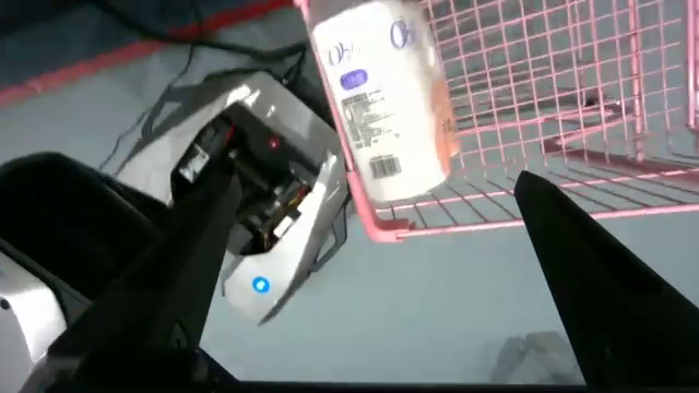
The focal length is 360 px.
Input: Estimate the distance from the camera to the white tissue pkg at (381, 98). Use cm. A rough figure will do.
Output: 28 centimetres
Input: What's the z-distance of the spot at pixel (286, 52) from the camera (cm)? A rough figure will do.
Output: 86 centimetres
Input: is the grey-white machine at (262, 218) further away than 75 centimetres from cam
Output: yes
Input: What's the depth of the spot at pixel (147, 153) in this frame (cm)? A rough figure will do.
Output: 89 centimetres
